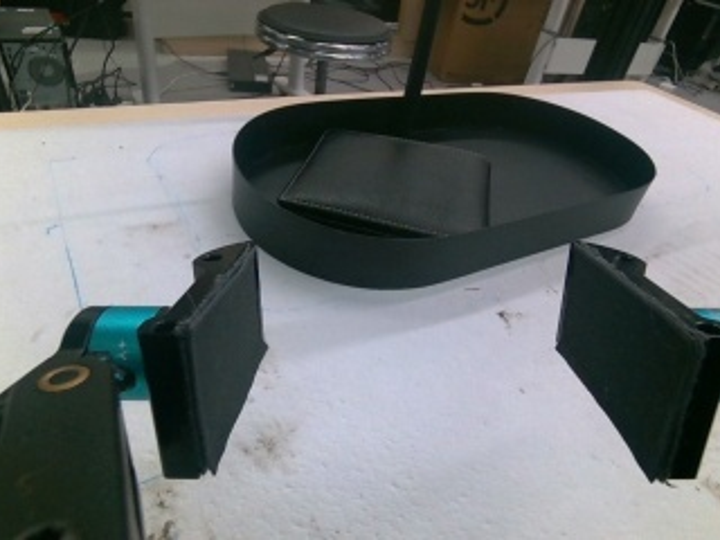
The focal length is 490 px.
- Can you estimate how far point (397, 59) is from point (325, 302)?
(A) 1486 millimeters (B) 2832 millimeters
- (B)
- Can you estimate how far point (667, 237) is from point (192, 73)?
(A) 894 millimeters (B) 1419 millimeters (C) 2254 millimeters
- (C)
- Can you estimate how far point (156, 223) is from point (469, 379)?
(A) 172 millimeters (B) 260 millimeters
- (A)
